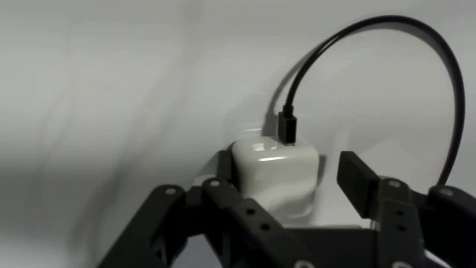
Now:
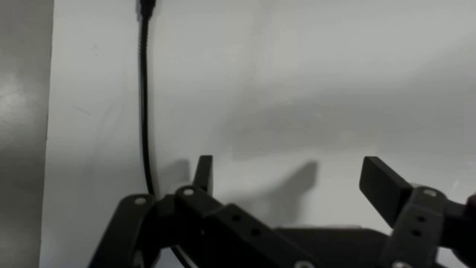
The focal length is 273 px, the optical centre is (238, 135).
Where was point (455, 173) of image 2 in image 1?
[183, 140]
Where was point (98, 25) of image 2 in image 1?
out of view
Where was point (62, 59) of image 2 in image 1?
out of view
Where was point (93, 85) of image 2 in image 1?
out of view
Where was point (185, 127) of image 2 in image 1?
out of view
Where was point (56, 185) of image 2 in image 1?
out of view
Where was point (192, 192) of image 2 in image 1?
on the gripper
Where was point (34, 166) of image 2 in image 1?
out of view
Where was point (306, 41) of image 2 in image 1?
out of view
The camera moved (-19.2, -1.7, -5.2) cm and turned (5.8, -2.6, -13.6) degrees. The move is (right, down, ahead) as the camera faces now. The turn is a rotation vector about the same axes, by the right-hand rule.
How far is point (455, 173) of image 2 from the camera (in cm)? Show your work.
Same point in image 1: (183, 140)
Lens distortion: small
Without the rotation = (183, 140) rotated by (-5.8, 2.6, 13.6) degrees = (193, 156)
Parallax in x = 193 - 455 = -262 px
Pixels from centre = 193 - 238 = -45 px
Depth = (focal length × move right - pixels from centre × move ahead) / parallax = (273 × (-19.2) - (-45) × (-5.2)) / (-262) = (-5241.6 - 234) / (-262) = -5475.6 / (-262) = 20.9 cm
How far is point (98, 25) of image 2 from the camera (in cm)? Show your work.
Same point in image 1: out of view, so can't triangulate
Depth by eye ≈ 15.3 cm
